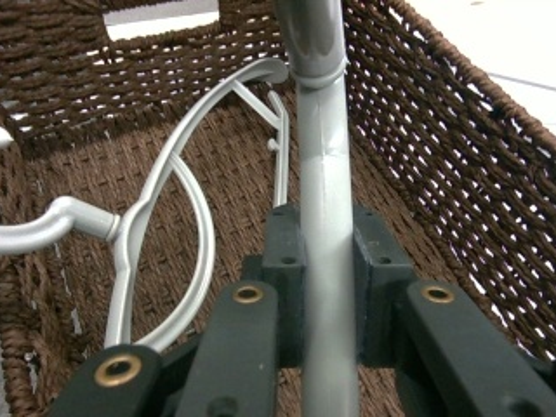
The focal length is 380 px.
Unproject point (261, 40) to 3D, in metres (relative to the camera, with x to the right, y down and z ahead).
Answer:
(-0.014, -0.140, 0.315)

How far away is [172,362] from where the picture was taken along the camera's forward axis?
0.066 m

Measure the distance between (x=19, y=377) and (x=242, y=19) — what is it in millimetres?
267

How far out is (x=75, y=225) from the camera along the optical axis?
0.163 meters

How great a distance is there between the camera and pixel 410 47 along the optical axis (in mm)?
240

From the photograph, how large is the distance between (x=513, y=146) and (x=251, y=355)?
20.0cm

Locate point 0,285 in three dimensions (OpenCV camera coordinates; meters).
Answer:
(-0.123, 0.034, 0.170)

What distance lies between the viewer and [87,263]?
24.2 centimetres

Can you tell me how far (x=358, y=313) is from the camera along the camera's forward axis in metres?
0.085

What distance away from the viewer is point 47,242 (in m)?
0.153

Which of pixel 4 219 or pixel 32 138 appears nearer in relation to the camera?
pixel 4 219

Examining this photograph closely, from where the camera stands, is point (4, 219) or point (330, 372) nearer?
point (330, 372)

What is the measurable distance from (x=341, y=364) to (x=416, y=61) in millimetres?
216

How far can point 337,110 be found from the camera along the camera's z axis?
0.104 metres

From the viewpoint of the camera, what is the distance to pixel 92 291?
0.232 m

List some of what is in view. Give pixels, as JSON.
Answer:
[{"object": "grey plastic hanger", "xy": [320, 157]}]

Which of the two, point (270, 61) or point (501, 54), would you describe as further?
point (501, 54)

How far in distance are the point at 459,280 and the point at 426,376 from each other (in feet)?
0.728
